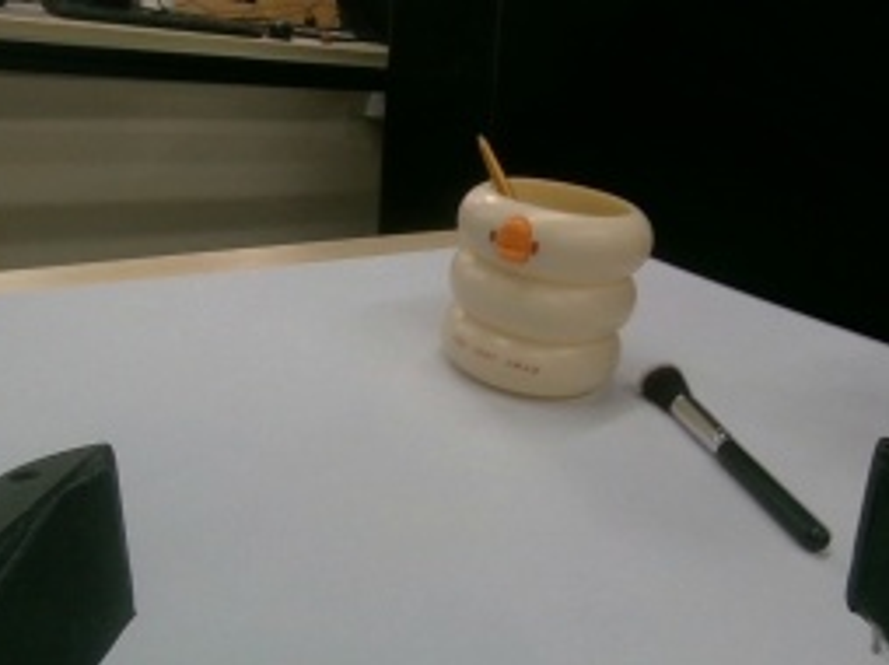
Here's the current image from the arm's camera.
Operator: Looking at the cup, how wide is it in inches? Just the number.
Robot: 3.9
